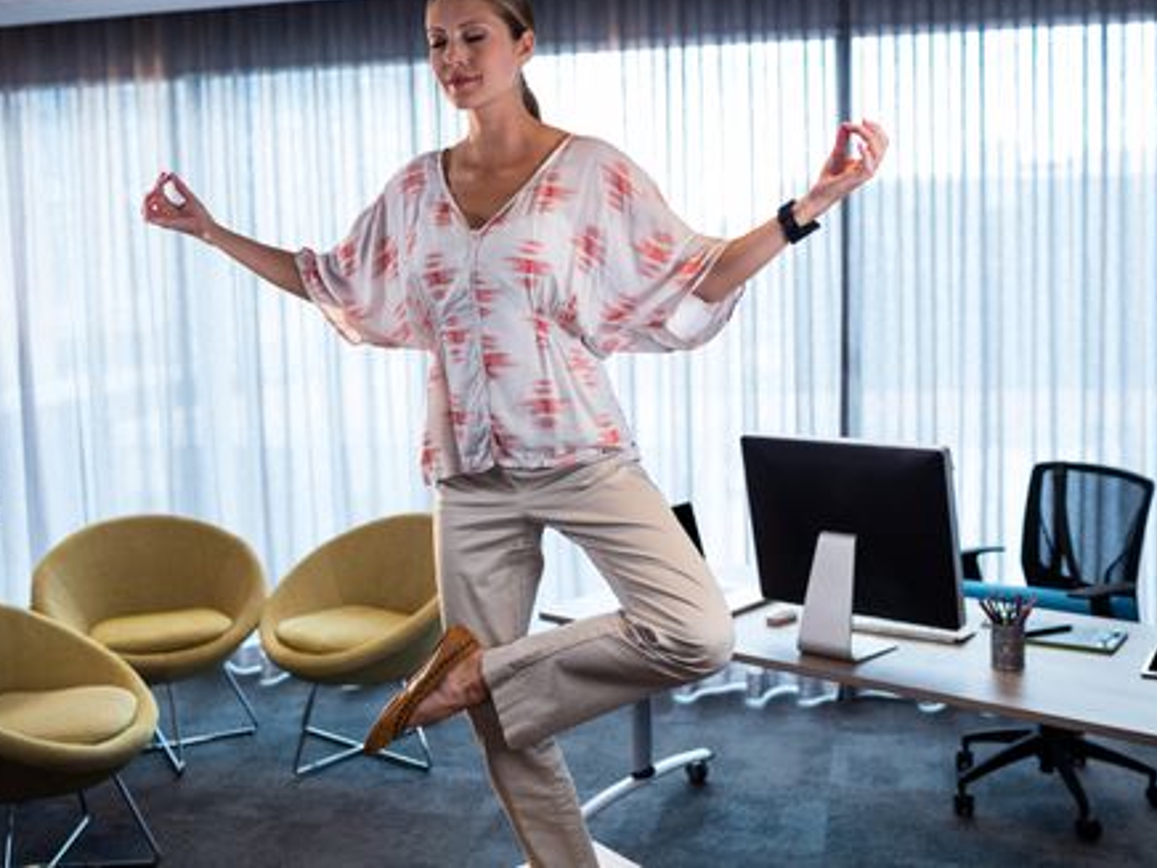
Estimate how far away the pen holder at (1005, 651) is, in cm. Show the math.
Edges: (1007, 625), (1007, 672)
Actual size ~ 10.6 cm
Size in pixels = 672 - 625 = 47 px
Focal length ~ 1530 px
Distance from the camera = focal length * actual size / size in pixels = 1530 * 10.6 / 47 = 345.1 cm
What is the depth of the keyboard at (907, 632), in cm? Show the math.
Edges: (852, 625), (973, 637)
Actual size ~ 29.8 cm
Size in pixels = sqrt((973 - 852)**2 + (637 - 625)**2) = 122 px
Distance from the camera = focal length * actual size / size in pixels = 1530 * 29.8 / 122 = 373.7 cm
